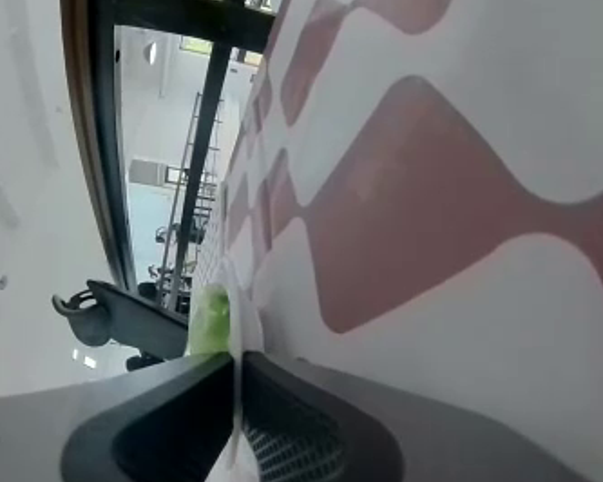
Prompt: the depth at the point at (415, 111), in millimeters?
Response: About 82 mm from the camera.

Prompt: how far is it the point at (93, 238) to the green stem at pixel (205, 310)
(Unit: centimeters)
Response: Close to 537.9 cm.

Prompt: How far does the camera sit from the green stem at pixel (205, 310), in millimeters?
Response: About 118 mm.

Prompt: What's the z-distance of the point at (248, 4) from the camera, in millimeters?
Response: Roughly 311 mm.

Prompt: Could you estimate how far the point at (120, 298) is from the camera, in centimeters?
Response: It's roughly 72.1 cm from the lens.

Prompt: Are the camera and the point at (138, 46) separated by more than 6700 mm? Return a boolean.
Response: False

